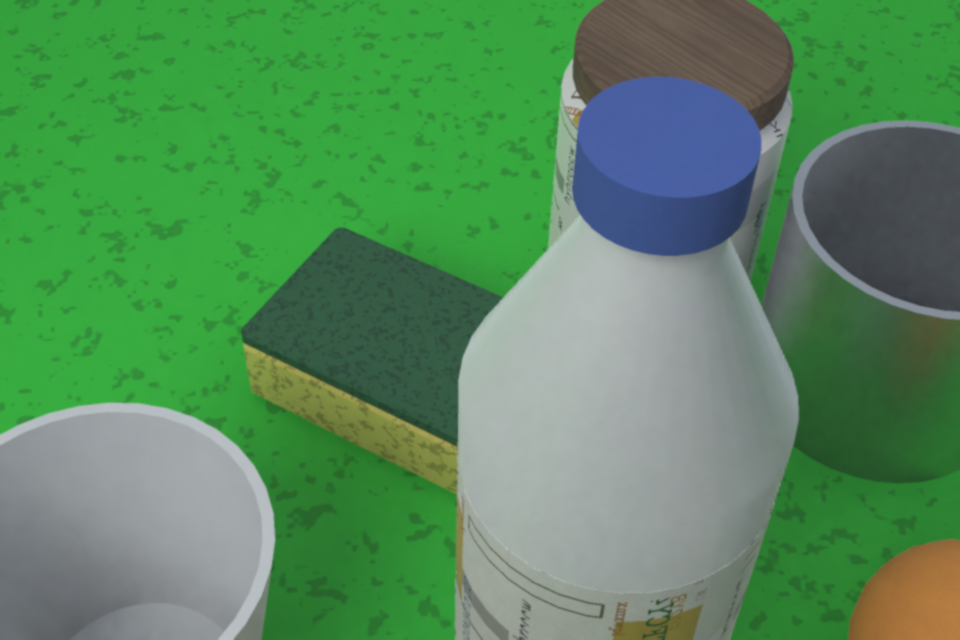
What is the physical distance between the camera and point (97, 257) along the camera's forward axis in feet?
1.637

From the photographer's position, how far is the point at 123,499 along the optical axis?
1.219 ft

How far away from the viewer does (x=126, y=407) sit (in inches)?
13.88

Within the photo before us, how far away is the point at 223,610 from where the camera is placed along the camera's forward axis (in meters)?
0.387

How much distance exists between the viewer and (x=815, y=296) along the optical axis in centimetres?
40.3

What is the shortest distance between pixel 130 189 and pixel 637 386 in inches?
13.34

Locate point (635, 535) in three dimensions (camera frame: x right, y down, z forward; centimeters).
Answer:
(2.9, 4.0, 24.6)

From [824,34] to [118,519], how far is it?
0.386 meters

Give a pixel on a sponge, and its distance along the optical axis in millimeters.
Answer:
(370,350), 429 millimeters

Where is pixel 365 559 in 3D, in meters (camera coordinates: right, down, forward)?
(-0.036, 0.074, 0.415)

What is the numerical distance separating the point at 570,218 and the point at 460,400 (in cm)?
18.9

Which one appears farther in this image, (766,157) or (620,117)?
(766,157)

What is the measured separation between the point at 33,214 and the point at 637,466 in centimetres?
34.5

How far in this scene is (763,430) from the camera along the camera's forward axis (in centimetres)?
24.9

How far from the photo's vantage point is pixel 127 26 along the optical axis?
0.594 meters

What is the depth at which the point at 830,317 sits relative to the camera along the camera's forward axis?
0.401 m

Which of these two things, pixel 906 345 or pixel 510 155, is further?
pixel 510 155

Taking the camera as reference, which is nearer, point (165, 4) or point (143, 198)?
point (143, 198)
